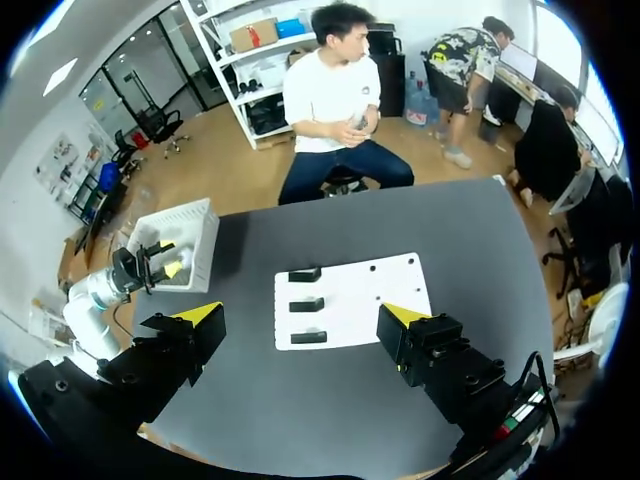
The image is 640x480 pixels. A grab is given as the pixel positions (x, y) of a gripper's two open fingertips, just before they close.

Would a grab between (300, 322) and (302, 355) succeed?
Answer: Yes

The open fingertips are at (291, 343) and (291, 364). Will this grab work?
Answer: No

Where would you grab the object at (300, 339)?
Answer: [[309, 327], [311, 349]]

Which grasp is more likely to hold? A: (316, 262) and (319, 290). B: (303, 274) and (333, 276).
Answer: A

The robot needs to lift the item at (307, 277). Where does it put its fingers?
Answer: [[305, 268], [308, 288]]

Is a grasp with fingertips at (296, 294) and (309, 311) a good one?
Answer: No

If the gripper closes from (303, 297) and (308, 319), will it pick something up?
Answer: Yes

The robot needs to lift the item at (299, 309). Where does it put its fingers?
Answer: [[308, 298], [309, 318]]

